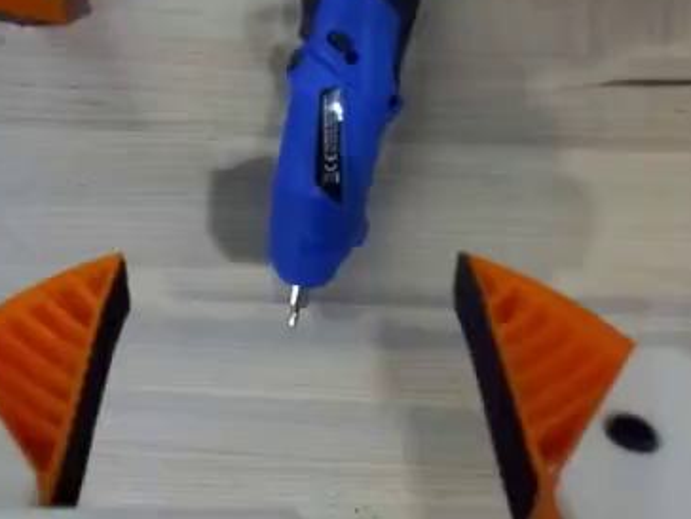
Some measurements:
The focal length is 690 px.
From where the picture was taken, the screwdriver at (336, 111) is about 12in away.
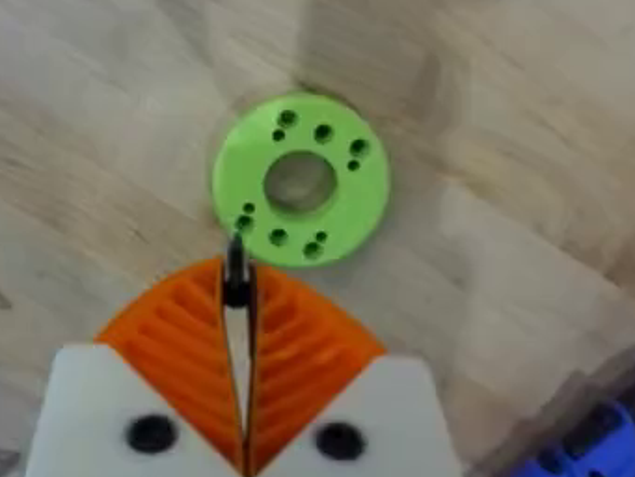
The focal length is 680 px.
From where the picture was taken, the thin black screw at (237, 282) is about 7in away.
